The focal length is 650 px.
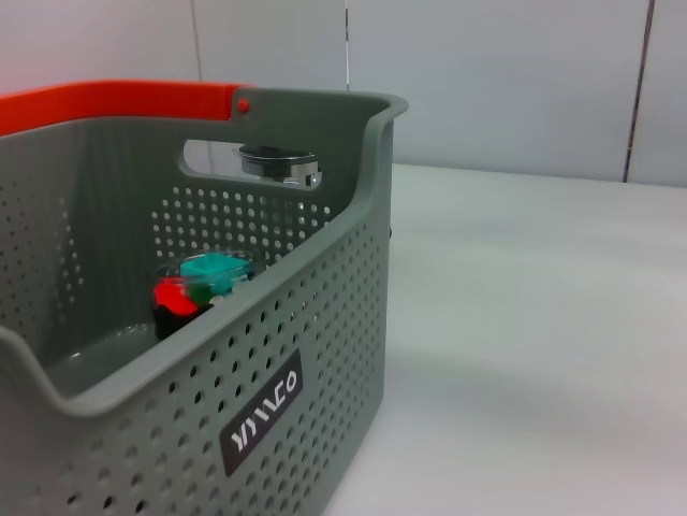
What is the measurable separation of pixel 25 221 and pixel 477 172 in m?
0.589

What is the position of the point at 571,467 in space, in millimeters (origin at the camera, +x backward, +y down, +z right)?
(-363, 113, 129)

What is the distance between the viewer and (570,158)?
82.7 cm

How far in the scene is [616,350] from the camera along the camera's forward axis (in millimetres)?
465

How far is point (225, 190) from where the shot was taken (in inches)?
17.69

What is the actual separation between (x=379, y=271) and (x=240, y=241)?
131 millimetres

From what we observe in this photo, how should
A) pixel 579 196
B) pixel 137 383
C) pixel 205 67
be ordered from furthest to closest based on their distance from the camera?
pixel 579 196 → pixel 205 67 → pixel 137 383

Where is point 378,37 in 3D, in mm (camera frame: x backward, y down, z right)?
(-886, -303, 57)

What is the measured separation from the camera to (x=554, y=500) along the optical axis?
1.123 feet

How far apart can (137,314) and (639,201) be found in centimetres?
55.4

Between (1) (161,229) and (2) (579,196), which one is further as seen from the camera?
(2) (579,196)

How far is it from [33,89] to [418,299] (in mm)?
322

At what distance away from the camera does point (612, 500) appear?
34.1cm

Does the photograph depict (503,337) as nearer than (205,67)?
Yes

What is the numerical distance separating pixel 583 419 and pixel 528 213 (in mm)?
358

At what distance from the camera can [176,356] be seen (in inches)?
7.61

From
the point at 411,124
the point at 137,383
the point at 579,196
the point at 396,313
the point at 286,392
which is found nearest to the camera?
the point at 137,383

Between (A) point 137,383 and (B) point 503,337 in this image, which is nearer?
(A) point 137,383

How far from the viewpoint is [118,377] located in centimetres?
18.4

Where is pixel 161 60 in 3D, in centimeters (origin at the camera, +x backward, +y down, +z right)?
(-54.9, -16.8, -14.6)

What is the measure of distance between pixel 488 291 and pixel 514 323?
5.5 centimetres

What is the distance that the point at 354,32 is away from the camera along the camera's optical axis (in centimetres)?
89.8

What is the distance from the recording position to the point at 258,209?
1.453ft
